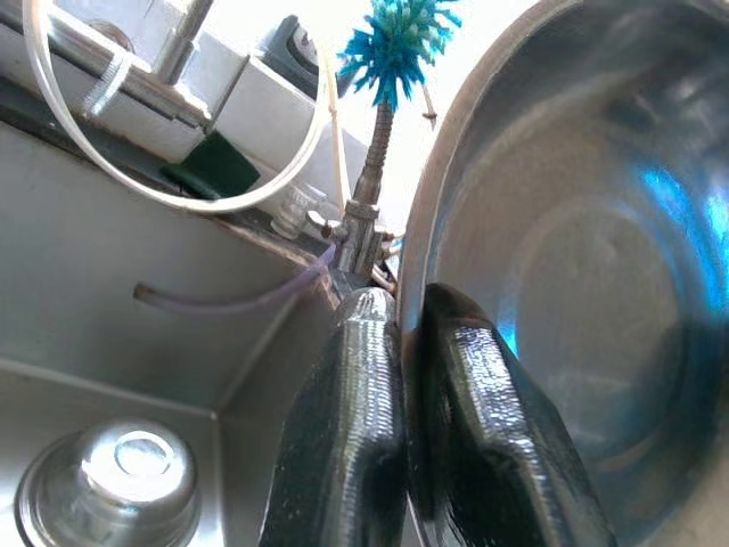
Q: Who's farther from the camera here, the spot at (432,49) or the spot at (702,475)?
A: the spot at (432,49)
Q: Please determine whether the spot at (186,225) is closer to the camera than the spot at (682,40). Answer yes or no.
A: no
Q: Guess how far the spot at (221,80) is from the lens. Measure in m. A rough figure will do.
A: 0.40m
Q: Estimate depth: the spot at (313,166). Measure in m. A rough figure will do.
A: 0.48m
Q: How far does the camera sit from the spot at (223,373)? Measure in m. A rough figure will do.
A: 0.50m
